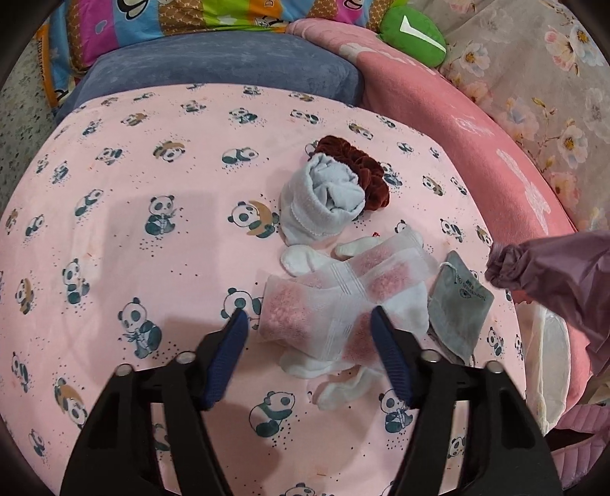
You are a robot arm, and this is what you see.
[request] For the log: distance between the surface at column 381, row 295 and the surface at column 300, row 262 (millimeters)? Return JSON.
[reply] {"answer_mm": 57}
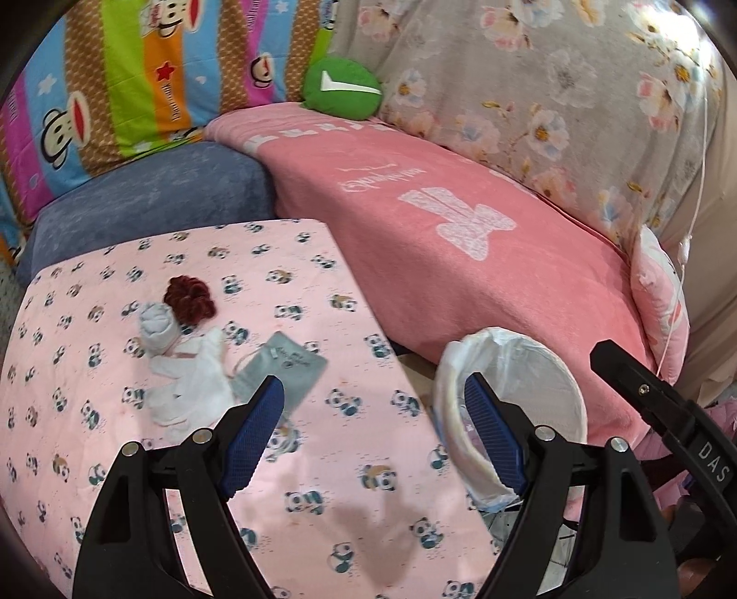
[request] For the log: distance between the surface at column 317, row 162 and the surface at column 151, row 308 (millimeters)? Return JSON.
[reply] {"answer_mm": 490}
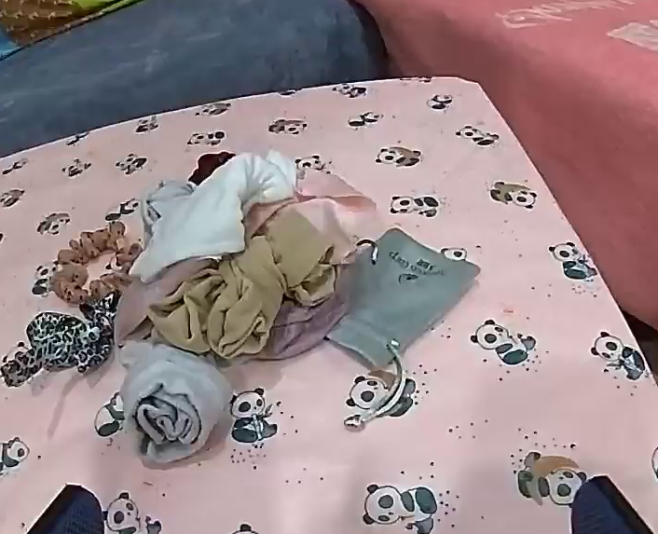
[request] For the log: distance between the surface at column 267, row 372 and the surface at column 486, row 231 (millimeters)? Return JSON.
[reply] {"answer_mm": 177}
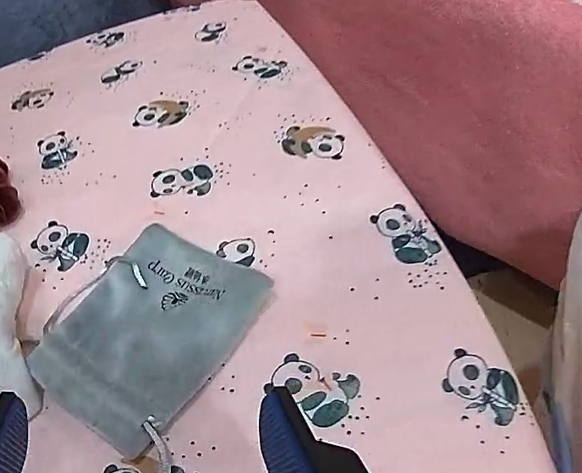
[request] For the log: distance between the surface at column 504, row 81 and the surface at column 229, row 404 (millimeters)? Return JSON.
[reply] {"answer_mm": 296}
